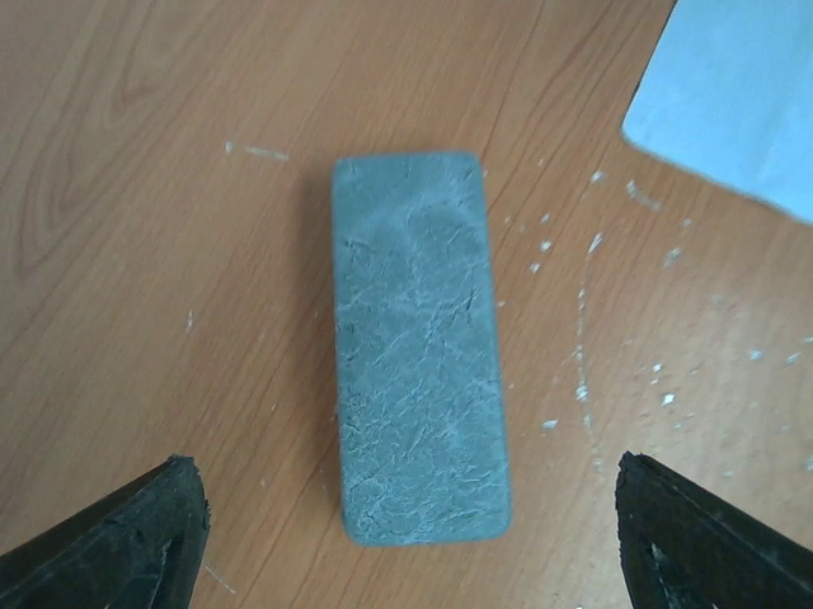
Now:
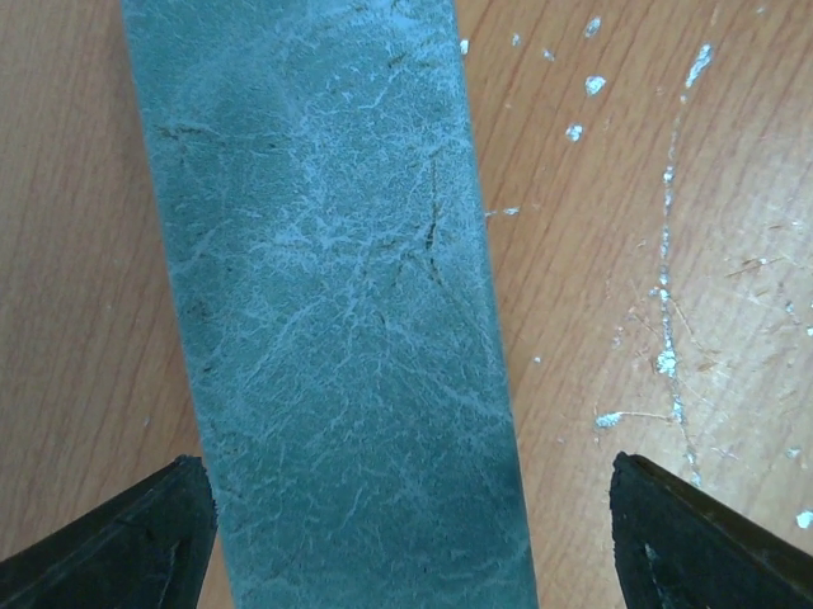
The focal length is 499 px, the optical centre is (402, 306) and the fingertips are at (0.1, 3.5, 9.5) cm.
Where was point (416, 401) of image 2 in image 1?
[456, 382]
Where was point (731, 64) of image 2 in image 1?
[610, 244]
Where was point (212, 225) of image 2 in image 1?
[363, 288]
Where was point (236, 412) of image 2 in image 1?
[363, 383]
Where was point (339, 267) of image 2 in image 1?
[424, 314]
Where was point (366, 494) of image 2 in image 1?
[426, 431]
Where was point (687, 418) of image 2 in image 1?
[593, 426]
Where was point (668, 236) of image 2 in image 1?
[582, 324]
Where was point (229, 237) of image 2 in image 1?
[371, 295]
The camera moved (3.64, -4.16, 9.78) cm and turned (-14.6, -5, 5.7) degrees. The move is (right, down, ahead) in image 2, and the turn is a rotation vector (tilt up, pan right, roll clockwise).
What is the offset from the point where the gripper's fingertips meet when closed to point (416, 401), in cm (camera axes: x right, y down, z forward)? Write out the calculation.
Match in image 1: (456, 382)
Lens distortion: small
With the camera's turn undone = (456, 382) rotated by (14.6, 5, -5.7) degrees = (501, 246)
Parallax in y = 246 - 401 = -155 px
Pixels from centre = 246 - 306 = -60 px
Depth = (focal length * move down - pixels from centre * move ahead) / parallax = (499 * (-4.16) - (-60) * 9.78) / (-155) = (-2075.84 - (-586.8)) / (-155) = -1489.04 / (-155) = 9.6 cm
Right of the camera = (x - centre x) * depth / focal length = (416 - 402) * 9.6 / 499 = 0.3 cm
Down from the camera = (y - centre y) * depth / focal length = (401 - 306) * 9.6 / 499 = 1.8 cm
From the fingertips = (right, down, depth) - fingertips = (0.3, 1.8, 9.6) - (0.1, 3.5, 9.5) = (0.2, -1.7, 0.1) cm
Between the fingers? maybe
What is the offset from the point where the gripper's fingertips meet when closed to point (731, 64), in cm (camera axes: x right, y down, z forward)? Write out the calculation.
Match in image 1: (610, 244)
Lens distortion: small
With the camera's turn undone = (610, 244) rotated by (14.6, 5, -5.7) degrees = (667, 76)
Parallax in x = 667 - 731 = -64 px
Pixels from centre = 667 - 402 = 265 px
Depth = (focal length * move right - pixels from centre * move ahead) / parallax = (499 * 3.64 - 265 * 9.78) / (-64) = (1816.36 - 2591.7) / (-64) = -775.34 / (-64) = 12.1 cm
Right of the camera = (x - centre x) * depth / focal length = (731 - 402) * 12.1 / 499 = 8.0 cm
Down from the camera = (y - centre y) * depth / focal length = (64 - 306) * 12.1 / 499 = -5.9 cm
From the fingertips = (right, down, depth) - fingertips = (8.0, -5.9, 12.1) - (0.1, 3.5, 9.5) = (7.9, -9.4, 2.6) cm
Between the fingers? no
